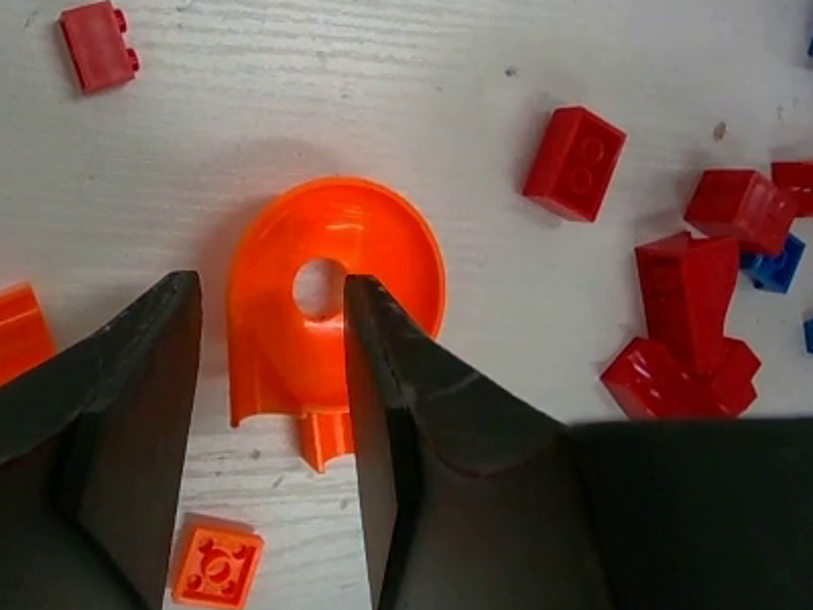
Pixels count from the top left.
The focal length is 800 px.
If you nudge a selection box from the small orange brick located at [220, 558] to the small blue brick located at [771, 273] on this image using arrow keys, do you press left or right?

right

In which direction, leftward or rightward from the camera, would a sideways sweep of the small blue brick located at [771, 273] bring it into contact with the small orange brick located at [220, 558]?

leftward

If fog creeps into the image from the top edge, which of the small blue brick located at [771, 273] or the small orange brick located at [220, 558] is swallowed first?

the small blue brick

